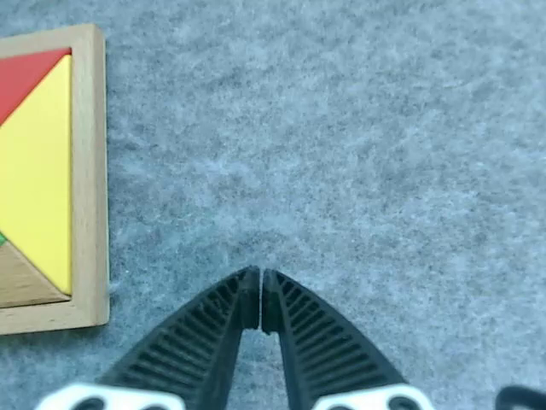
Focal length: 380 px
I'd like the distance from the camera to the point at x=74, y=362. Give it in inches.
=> 5.5 inches
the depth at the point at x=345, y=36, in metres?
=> 0.153 metres
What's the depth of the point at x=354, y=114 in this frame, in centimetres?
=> 14.6 centimetres
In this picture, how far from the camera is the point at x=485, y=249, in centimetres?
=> 13.4 centimetres
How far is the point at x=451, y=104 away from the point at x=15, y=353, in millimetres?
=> 186 millimetres
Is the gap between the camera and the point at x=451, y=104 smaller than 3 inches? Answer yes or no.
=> no
